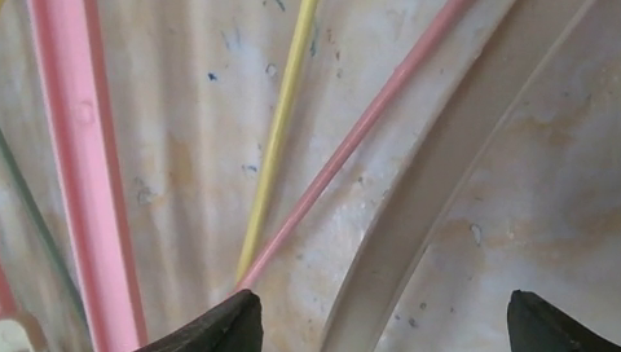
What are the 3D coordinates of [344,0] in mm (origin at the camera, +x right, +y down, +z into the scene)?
(11, -52, 171)

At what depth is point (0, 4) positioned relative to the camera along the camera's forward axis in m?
0.189

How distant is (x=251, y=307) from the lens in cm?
13.8

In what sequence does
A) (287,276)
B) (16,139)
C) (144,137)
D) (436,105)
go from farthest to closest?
1. (16,139)
2. (144,137)
3. (287,276)
4. (436,105)

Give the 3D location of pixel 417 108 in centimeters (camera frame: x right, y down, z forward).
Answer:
(3.2, -2.0, 16.4)

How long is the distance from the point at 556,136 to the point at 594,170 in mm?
13

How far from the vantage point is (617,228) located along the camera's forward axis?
13.8 cm

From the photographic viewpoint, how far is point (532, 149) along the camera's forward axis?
0.147 metres

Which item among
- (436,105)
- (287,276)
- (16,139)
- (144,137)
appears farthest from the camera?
(16,139)

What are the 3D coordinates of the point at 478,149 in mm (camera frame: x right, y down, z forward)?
(48, -8, 156)

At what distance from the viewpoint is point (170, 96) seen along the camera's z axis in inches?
8.61

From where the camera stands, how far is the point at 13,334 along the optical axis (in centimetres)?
18.9

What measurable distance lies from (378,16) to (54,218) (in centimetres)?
18.6

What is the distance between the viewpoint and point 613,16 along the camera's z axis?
13.0 cm

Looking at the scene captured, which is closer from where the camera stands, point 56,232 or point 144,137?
point 144,137

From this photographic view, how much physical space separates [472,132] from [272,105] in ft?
0.229

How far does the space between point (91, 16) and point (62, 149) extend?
0.120 ft

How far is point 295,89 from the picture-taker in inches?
7.32

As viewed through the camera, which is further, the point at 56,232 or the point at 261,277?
the point at 56,232

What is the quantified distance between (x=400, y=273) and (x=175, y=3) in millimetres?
121

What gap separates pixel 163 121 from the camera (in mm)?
223

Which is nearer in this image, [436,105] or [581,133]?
[581,133]

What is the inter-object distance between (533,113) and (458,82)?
0.023m
